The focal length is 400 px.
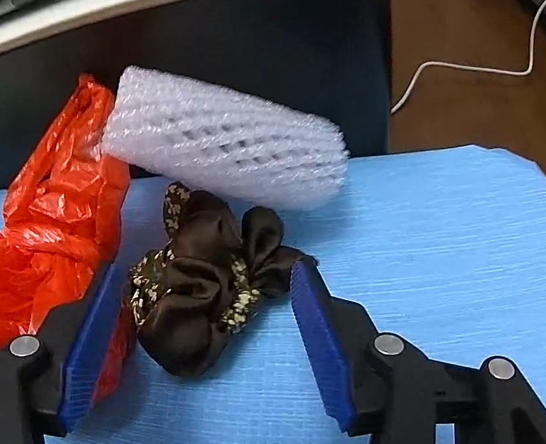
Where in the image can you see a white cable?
(498,71)

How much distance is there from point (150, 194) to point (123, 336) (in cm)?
8.2

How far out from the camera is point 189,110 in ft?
0.409

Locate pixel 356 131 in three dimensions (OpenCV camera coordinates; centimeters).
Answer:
(4.0, -4.2, 18.3)

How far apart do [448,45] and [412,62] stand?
108 millimetres

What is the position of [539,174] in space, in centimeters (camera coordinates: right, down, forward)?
(13.9, -1.9, 17.2)

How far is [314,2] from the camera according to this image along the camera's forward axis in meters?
0.130

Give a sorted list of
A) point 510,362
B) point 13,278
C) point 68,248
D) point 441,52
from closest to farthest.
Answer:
point 510,362, point 13,278, point 68,248, point 441,52

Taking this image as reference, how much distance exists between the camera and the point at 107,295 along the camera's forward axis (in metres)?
0.101

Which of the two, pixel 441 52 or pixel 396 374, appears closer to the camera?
pixel 396 374

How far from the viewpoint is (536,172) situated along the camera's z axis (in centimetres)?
17.4

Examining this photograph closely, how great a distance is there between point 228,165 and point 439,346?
104 millimetres

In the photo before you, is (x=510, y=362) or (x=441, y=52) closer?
(x=510, y=362)

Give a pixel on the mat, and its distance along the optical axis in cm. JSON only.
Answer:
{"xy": [433, 267], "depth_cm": 15.6}

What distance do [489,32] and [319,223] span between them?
0.842 metres

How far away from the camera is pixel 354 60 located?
0.151m

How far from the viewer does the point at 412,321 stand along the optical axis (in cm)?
14.5

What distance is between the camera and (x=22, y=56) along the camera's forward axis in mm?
145

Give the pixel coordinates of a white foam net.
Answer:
(225, 149)

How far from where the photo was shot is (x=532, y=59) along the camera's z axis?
663mm

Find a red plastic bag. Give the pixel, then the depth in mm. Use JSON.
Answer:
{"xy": [36, 241], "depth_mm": 119}

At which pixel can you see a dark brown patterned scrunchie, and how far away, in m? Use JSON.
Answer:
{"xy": [205, 286], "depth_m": 0.130}
